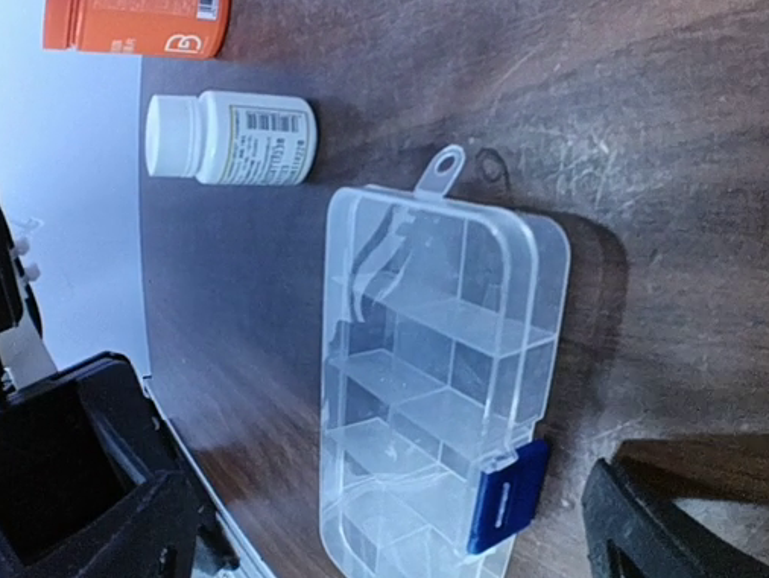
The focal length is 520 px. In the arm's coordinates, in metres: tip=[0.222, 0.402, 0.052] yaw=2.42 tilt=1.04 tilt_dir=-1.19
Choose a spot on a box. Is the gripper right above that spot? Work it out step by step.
Box: at (435, 368)
Spot straight below the gripper: (522, 451)
Offset right in the picture ≈ -0.030 m
Offset up in the picture ≈ 0.016 m
Picture right, in the arm's axes = (cos(yaw), sin(yaw)) = (cos(2.42), sin(2.42)) = (-0.751, 0.661)
Picture up, in the arm's axes = (-sin(yaw), cos(yaw)) = (-0.661, -0.751)
Move = offset right × picture right + offset up × picture up = -0.030 × (-0.751, 0.661) + 0.016 × (-0.661, -0.751) = (0.012, -0.032) m
Goal = tip + move = (0.222, 0.402) + (0.012, -0.032) = (0.234, 0.370) m
Length of the move = √(0.012² + (-0.032)²) = 0.034 m
Lined up (within 0.02 m)? 0.034 ≥ 0.02, so no
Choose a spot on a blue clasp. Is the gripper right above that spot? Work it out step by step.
Blue clasp: at (503, 505)
Spot straight below the gripper: (522, 451)
Offset right in the picture ≈ 0.007 m (measured parallel to the ground, though from here the point appears left of the landing spot)
Offset up in the picture ≈ -0.007 m
Picture right, in the arm's axes = (cos(yaw), sin(yaw)) = (cos(2.42), sin(2.42)) = (-0.751, 0.661)
Picture up, in the arm's axes = (-sin(yaw), cos(yaw)) = (-0.661, -0.751)
Move = offset right × picture right + offset up × picture up = 0.007 × (-0.751, 0.661) + (-0.007) × (-0.661, -0.751) = (-0.001, 0.010) m
Goal = tip + move = (0.222, 0.402) + (-0.001, 0.010) = (0.221, 0.412) m
Length of the move = √((-0.001)² + 0.010²) = 0.010 m
Lined up (within 0.02 m)? 0.010 < 0.02, so yes
